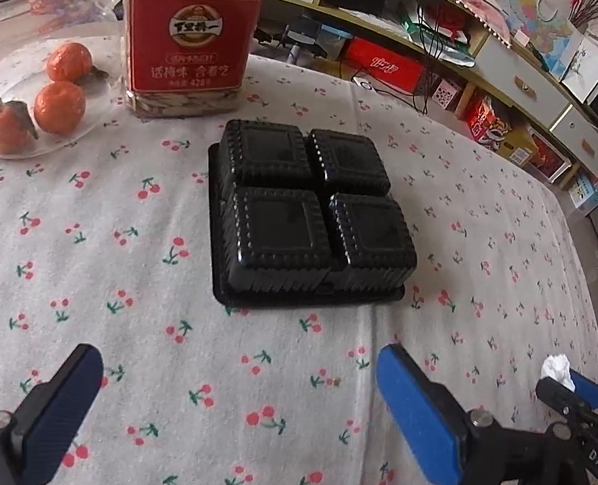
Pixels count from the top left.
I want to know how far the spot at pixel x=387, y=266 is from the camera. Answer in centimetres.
17.1 centimetres.
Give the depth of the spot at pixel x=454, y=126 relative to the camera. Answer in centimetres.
109.8 centimetres.
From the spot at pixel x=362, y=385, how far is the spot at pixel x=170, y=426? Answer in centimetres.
9.9 centimetres.
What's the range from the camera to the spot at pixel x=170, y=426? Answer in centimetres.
12.7 centimetres.
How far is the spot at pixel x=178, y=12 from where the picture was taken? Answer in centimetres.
15.5 centimetres.
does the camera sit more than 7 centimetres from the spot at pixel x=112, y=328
Yes.
